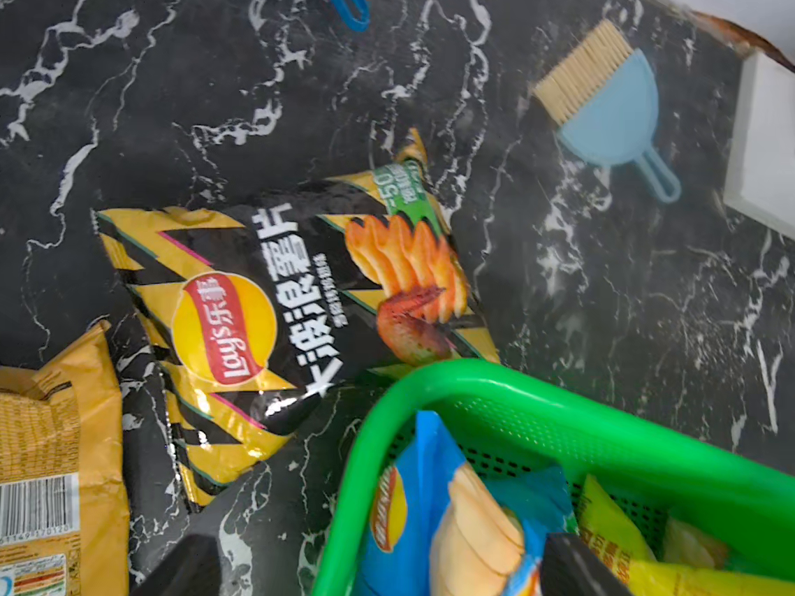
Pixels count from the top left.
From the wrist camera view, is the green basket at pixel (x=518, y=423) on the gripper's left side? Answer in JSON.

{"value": false}

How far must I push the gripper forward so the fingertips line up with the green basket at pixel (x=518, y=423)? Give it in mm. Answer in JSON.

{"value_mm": 169}

